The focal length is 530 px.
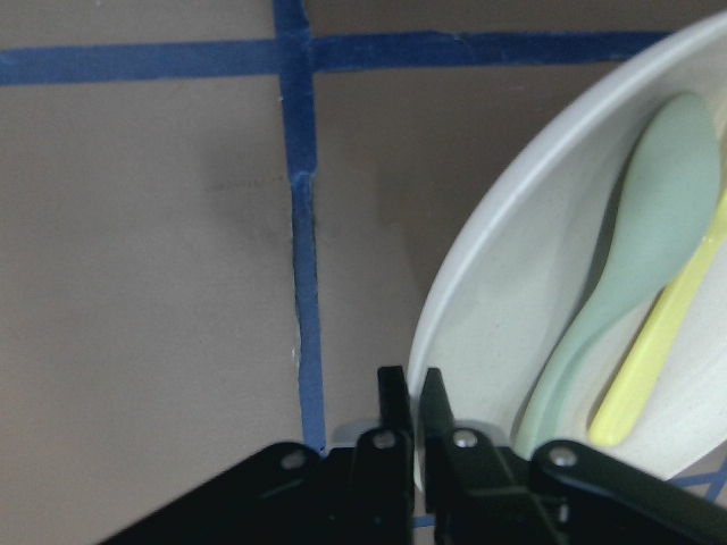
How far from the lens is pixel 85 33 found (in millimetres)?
145

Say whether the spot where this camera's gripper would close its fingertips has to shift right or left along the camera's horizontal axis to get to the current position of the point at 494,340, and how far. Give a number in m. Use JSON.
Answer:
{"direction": "right", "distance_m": 0.027}

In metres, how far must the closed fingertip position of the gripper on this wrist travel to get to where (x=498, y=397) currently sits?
0.038

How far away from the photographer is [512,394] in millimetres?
184

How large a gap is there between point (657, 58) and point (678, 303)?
9.4 centimetres

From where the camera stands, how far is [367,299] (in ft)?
0.672

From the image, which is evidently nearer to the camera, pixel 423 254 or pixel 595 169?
pixel 595 169

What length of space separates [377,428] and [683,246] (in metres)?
0.105

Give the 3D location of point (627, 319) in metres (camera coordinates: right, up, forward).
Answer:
(0.088, -0.017, 0.184)

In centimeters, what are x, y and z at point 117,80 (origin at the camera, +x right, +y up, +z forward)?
(-7.3, 5.5, 15.2)

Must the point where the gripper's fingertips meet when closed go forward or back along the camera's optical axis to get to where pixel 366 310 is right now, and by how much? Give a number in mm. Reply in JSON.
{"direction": "forward", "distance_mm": 48}

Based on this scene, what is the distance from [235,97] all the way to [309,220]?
0.047 meters

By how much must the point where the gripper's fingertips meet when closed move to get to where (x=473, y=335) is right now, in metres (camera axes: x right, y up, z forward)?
(0.019, 0.019, 0.000)

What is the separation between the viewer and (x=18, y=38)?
142mm

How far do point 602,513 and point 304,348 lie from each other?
0.136 meters

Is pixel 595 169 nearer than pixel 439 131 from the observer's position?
Yes

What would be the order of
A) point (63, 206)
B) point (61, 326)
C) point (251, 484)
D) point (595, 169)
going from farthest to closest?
point (61, 326) > point (63, 206) > point (595, 169) > point (251, 484)

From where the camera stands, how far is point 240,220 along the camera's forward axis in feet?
0.590

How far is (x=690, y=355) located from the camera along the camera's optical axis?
214 mm

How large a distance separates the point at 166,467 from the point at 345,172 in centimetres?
15.4

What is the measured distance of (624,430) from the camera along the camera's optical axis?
20.8 cm

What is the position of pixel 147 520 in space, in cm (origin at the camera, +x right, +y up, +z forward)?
(-3.8, -4.2, 8.9)

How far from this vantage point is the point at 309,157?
0.172 metres

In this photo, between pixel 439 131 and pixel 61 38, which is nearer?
pixel 61 38

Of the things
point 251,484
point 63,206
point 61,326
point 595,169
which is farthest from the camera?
point 61,326

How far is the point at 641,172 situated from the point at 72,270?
0.180 meters

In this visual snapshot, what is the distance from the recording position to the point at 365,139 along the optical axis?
6.79 inches
